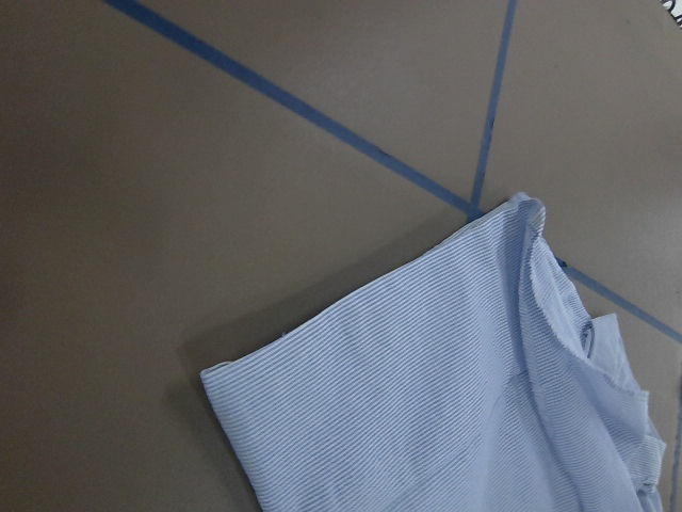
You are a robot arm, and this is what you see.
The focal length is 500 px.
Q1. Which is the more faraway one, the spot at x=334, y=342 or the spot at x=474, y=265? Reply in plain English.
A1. Comparing the spot at x=334, y=342 with the spot at x=474, y=265, the object at greater depth is the spot at x=474, y=265.

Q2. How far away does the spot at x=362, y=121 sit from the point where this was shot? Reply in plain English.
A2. The spot at x=362, y=121 appears at a camera distance of 32.6 centimeters.

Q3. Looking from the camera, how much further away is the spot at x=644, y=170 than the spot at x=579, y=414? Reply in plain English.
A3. Along the optical axis, the spot at x=644, y=170 is offset behind the spot at x=579, y=414 by 15.7 centimeters.

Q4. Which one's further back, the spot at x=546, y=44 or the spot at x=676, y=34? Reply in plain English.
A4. Between the spot at x=546, y=44 and the spot at x=676, y=34, the greater distance from the camera belongs to the spot at x=676, y=34.

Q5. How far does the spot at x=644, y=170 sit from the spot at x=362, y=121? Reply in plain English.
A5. A straight line from the spot at x=362, y=121 to the spot at x=644, y=170 would be 40.0 centimeters long.

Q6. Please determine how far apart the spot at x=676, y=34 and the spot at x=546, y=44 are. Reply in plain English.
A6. Measured point to point, the spot at x=676, y=34 and the spot at x=546, y=44 are 31.3 centimeters apart.

